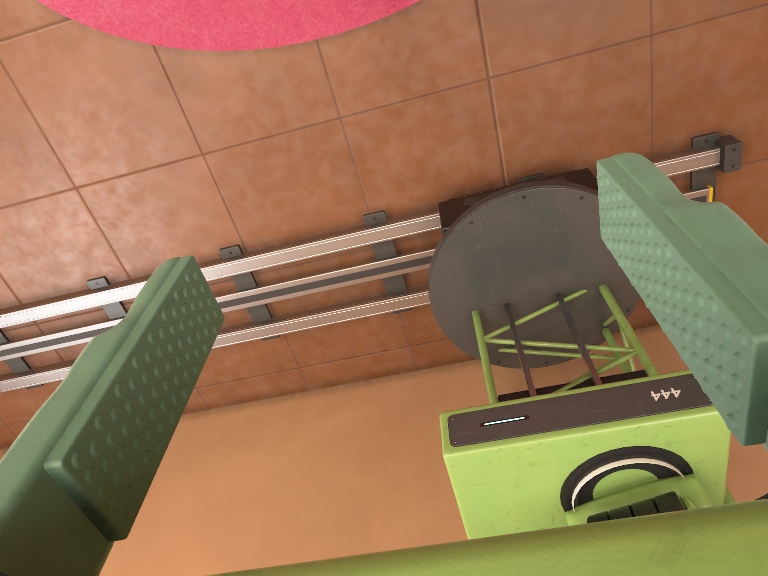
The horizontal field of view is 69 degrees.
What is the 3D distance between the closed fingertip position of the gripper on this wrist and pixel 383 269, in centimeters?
137.8

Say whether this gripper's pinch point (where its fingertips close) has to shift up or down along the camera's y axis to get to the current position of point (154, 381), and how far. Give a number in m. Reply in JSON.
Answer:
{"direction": "down", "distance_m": 0.031}

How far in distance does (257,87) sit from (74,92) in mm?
437

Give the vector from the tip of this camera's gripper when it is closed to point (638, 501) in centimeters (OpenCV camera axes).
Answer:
(30.9, 27.2, 53.1)

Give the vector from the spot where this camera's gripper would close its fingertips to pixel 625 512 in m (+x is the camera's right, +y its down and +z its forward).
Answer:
(0.284, 0.277, 0.510)

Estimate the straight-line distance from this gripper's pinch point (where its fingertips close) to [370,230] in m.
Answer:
1.31

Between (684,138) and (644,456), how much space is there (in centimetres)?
94.9

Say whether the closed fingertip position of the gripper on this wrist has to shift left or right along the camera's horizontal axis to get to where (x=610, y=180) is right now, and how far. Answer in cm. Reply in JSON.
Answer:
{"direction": "right", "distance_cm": 4.8}

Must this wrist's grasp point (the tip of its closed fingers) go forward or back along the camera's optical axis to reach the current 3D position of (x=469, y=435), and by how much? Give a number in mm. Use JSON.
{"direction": "forward", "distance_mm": 580}

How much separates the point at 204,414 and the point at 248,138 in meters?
0.97

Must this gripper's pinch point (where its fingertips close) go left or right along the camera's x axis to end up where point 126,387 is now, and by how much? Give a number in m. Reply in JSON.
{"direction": "left", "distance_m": 0.053}

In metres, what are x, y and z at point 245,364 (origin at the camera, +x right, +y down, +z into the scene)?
(-0.439, 0.243, 1.754)

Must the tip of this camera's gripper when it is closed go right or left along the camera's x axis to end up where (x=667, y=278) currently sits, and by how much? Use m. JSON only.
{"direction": "right", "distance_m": 0.049}

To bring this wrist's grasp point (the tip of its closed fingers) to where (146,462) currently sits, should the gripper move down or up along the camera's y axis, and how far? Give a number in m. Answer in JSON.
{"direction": "down", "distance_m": 0.046}

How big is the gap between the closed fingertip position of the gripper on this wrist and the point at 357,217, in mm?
1339

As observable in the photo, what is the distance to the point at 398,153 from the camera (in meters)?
1.38

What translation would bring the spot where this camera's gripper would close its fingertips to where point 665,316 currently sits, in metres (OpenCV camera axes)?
(0.052, 0.016, -0.039)

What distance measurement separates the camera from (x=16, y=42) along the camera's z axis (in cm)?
125.2

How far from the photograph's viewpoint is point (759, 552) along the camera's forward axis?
0.04 meters

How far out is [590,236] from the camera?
1.20m
